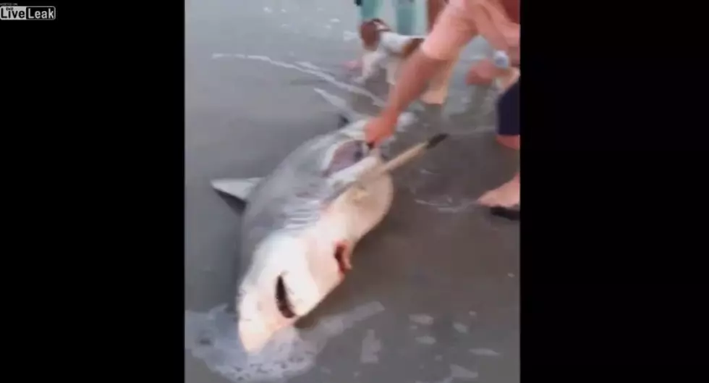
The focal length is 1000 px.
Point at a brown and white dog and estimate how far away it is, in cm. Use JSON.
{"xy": [394, 56], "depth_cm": 465.3}
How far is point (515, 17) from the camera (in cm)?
463.0
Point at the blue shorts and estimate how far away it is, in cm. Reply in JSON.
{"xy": [508, 111], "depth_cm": 463.0}
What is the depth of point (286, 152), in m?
4.633
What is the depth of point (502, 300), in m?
4.605
